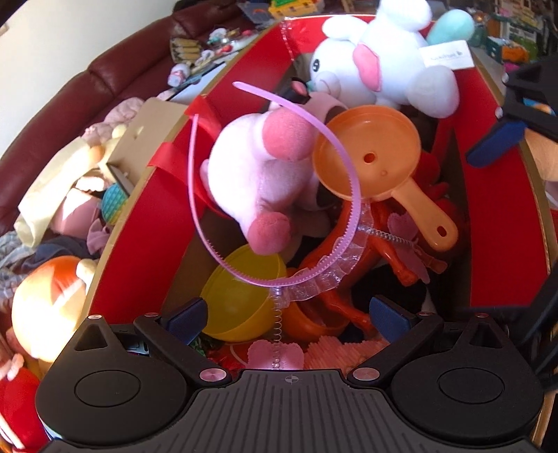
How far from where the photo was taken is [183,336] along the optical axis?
10.5 centimetres

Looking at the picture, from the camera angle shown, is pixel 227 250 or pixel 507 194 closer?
pixel 507 194

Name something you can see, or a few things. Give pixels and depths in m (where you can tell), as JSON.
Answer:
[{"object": "white plush", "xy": [383, 66], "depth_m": 0.211}, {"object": "red box", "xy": [153, 244], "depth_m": 0.191}, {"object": "pink plush", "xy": [262, 167], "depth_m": 0.192}, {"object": "pink headband", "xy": [355, 194], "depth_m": 0.167}, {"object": "yellow bowl", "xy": [237, 300], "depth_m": 0.237}, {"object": "dark red sofa", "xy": [70, 115]}]

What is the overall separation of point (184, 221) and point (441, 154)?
255 millimetres

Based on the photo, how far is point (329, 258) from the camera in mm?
169

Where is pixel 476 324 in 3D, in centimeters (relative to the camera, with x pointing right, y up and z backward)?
(6.8, -3.2, -7.3)

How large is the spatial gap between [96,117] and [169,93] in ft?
1.410

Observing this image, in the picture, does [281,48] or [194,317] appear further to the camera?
[281,48]

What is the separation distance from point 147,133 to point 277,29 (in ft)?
1.418

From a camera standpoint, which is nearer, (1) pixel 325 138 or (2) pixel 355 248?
(2) pixel 355 248

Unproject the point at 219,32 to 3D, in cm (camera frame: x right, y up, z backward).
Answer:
(-44.8, 130.9, -124.6)

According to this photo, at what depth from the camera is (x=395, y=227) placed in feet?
0.645

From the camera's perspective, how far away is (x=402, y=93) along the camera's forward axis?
22.3cm

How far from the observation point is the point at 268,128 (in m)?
0.163

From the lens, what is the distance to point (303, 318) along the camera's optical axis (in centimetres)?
22.0

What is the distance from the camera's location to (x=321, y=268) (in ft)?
0.552

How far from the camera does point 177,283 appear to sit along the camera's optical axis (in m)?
0.220

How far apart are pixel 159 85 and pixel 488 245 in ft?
4.849
